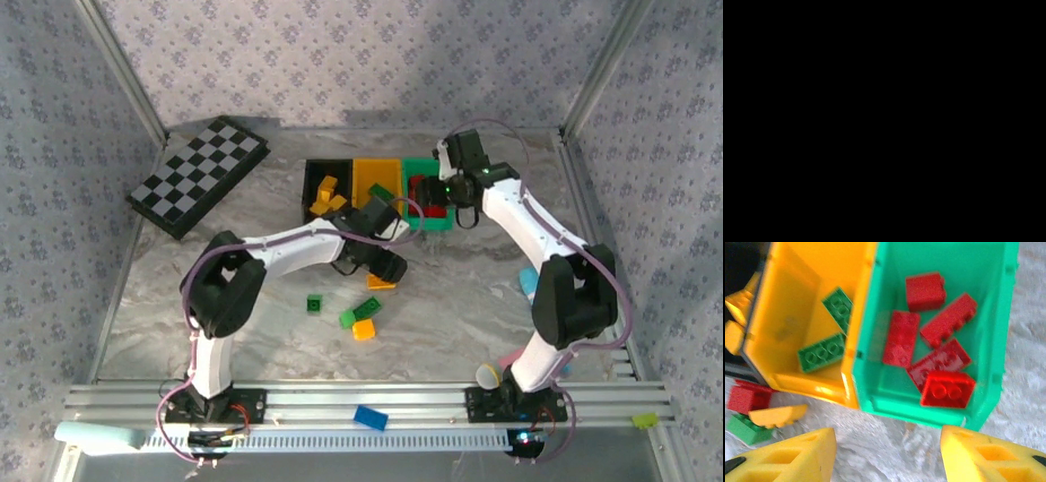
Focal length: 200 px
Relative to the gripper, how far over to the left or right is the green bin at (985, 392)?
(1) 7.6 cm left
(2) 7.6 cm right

(2) 7.6 cm right

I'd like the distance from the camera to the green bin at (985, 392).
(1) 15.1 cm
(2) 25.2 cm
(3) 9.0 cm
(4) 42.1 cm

(1) 15.1 cm

